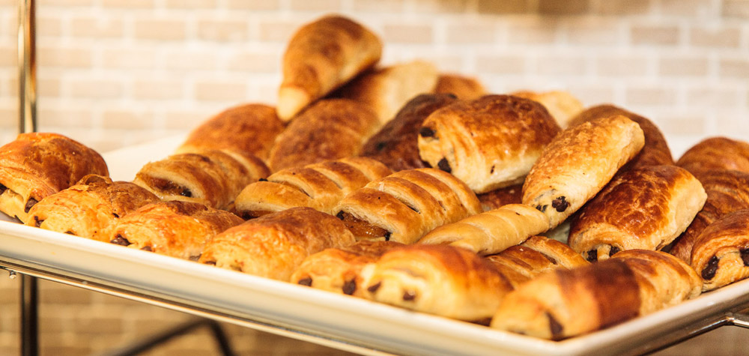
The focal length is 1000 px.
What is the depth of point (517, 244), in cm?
58.4
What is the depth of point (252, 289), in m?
0.479
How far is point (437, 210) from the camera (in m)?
0.602
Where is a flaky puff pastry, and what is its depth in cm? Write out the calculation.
Location: (597, 294)
Edges: (492, 320), (694, 272)
Size in the image = sqrt((694 - 492)**2 + (320 - 272)**2) = 208 px
Physical size ~ 9.5 cm
Depth = focal length * physical size / size in the image = 1000 * 9.5 / 208 = 45.7 cm
